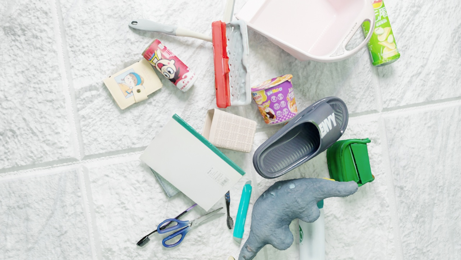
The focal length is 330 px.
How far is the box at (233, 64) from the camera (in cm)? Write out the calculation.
Edge pixels: (229, 22), (234, 105)
Actual size across the line of sight ~ 19.9 cm
Size in pixels = sqrt((234 - 229)**2 + (105 - 22)**2) = 83 px
Depth = focal length * actual size / size in pixels = 330 * 19.9 / 83 = 79.1 cm
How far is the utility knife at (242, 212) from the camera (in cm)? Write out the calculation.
Edge pixels: (248, 180), (237, 242)
Actual size across the line of sight ~ 15.9 cm
Size in pixels = sqrt((248 - 237)**2 + (242 - 180)**2) = 63 px
Depth = focal length * actual size / size in pixels = 330 * 15.9 / 63 = 83.3 cm
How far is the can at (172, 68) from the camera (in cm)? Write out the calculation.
Edge pixels: (147, 46), (191, 86)
Actual size across the line of sight ~ 14.0 cm
Size in pixels = sqrt((191 - 147)**2 + (86 - 46)**2) = 59 px
Depth = focal length * actual size / size in pixels = 330 * 14.0 / 59 = 78.3 cm
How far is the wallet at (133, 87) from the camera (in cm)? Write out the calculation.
Edge pixels: (112, 96), (155, 72)
Actual size across the line of sight ~ 11.7 cm
Size in pixels = sqrt((155 - 112)**2 + (96 - 72)**2) = 49 px
Depth = focal length * actual size / size in pixels = 330 * 11.7 / 49 = 78.8 cm
